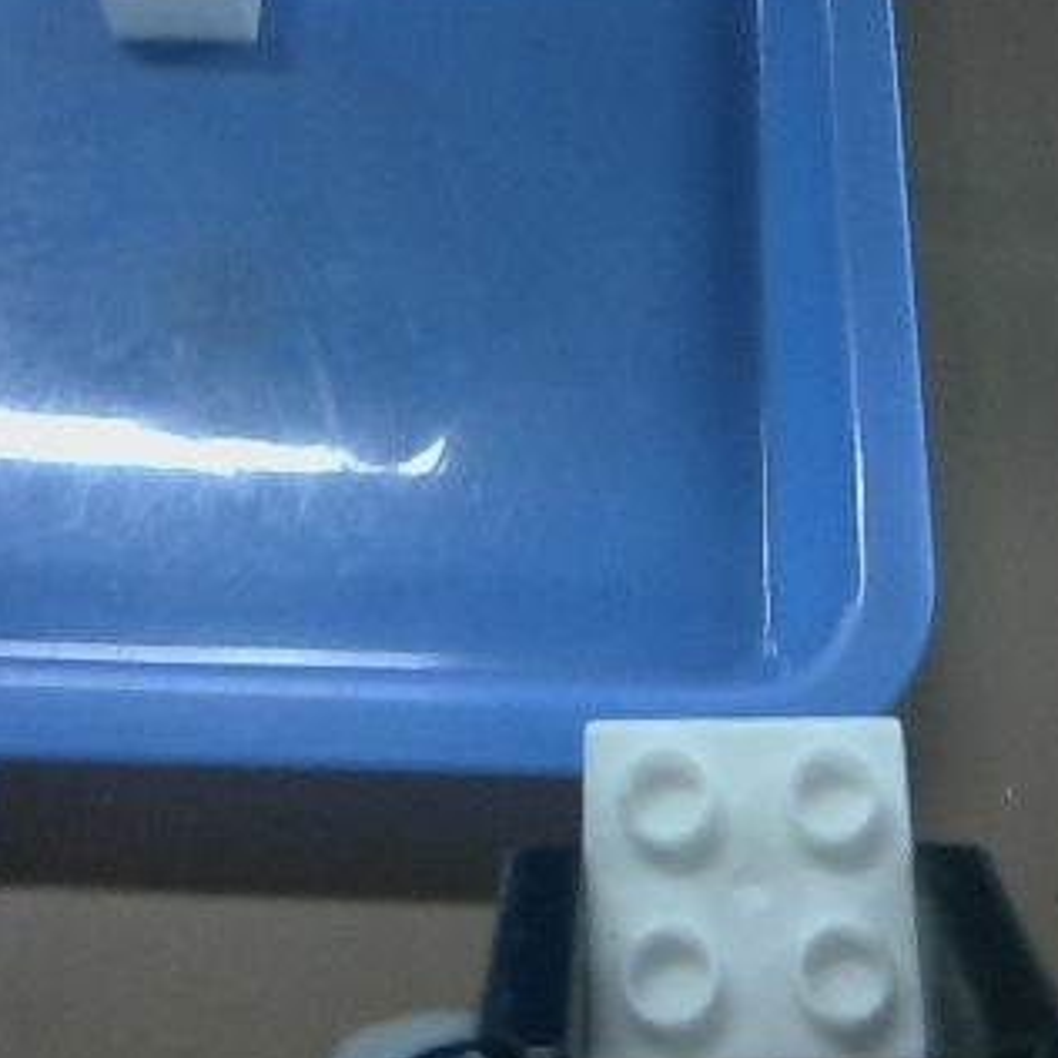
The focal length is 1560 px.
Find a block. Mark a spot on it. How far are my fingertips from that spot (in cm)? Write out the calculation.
Where the fingertips would meet: pixel (747, 942), depth ~ 16.0 cm
Block: pixel (748, 852), depth ~ 14.7 cm
Forward = object depth - fingertip depth = 14.7 - 16.0 = -1.3 cm
Right of the fingertips ~ -0.1 cm
Down from the fingertips ~ -1.3 cm
Distance = sqrt(forward**2 + right**2 + down**2) = sqrt((-1.3)**2 + (-0.1)**2 + (-1.3)**2) = 1.8 cm
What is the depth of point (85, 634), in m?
0.275
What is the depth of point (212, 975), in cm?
24.9
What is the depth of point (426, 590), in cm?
28.3
